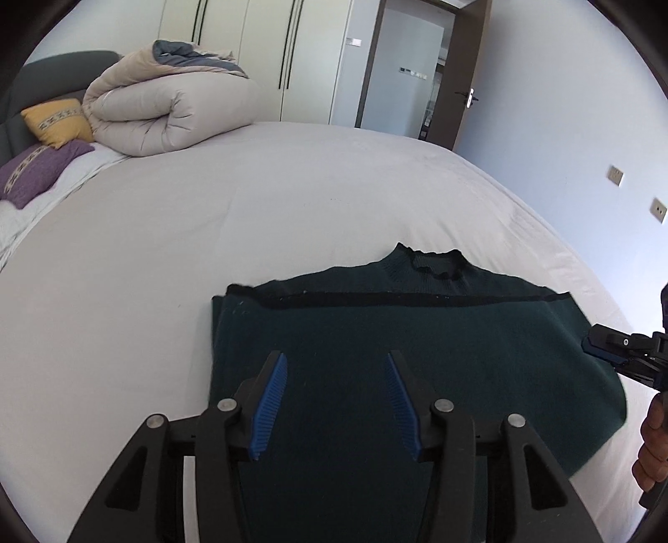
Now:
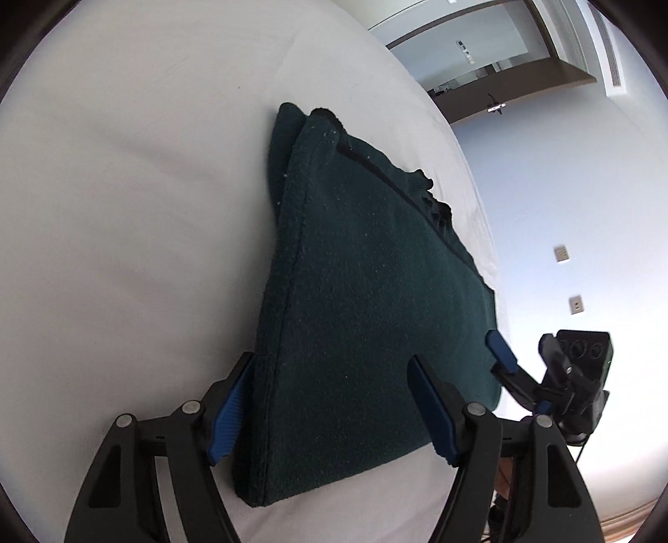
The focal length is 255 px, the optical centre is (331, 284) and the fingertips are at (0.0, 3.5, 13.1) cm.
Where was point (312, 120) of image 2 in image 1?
[224, 303]
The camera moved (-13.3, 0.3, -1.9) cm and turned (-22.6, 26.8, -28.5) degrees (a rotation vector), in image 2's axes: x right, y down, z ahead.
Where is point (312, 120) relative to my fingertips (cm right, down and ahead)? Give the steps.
In image 1: (224, 303)
Lens distortion: large, but it has little effect on this depth
Corrected for the turn = (224, 303) rotated by (22.6, -26.8, 28.5) degrees = (48, 57)
Shift in x = 48 − 312 = -264 px
Pixels from centre = 48 − 331 = -283 px
Depth = (focal length × move right − pixels from centre × move ahead) ÷ shift = (255 × (-13.3) − (-283) × (-1.9)) ÷ (-264) = (-3391.5 − 537.7) ÷ (-264) = -3929.2 ÷ (-264) = 14.9 cm
Right of the camera ≈ -1.3 cm
Down from the camera ≈ -11.3 cm
From the fingertips = (right, down, depth) − fingertips = (-1.3, -11.3, 14.9) − (0.0, 3.5, 13.1) = (-1.3, -14.8, 1.8) cm
If I closed now, would that point be between the fingertips? no
